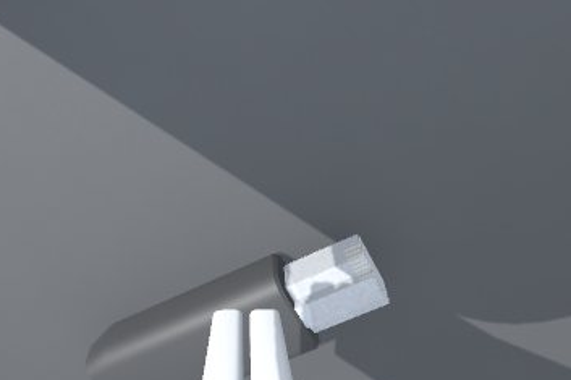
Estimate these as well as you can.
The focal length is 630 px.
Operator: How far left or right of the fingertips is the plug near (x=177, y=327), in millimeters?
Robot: Something like 12 mm left.
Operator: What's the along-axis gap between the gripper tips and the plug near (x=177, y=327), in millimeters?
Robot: 20 mm more.
